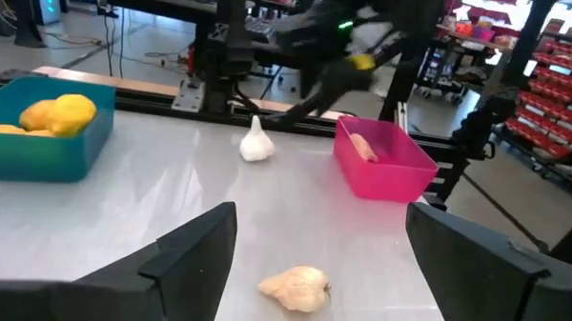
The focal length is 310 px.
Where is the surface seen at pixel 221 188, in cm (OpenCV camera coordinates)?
(-9.1, 3.9, 43.9)

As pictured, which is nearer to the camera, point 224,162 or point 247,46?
point 224,162

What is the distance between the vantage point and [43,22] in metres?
3.575

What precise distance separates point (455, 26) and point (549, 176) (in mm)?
2301

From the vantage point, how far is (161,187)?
41.6 centimetres

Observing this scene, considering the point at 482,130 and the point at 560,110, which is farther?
the point at 560,110

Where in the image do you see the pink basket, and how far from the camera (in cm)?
[387, 168], 45.0 cm

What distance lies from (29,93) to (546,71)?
4267 mm

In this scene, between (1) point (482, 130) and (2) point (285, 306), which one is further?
(1) point (482, 130)

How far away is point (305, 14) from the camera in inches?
15.53

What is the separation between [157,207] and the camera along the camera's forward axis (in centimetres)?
38.2

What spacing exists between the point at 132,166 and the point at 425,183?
0.438 m

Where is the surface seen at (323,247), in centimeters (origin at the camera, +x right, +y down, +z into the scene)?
(4.6, 10.7, 37.7)

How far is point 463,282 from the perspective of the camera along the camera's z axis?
74 mm

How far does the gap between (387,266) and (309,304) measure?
0.139 meters

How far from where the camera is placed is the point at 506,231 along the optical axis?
2.005 meters

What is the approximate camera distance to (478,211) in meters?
2.157

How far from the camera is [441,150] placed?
2.358 ft
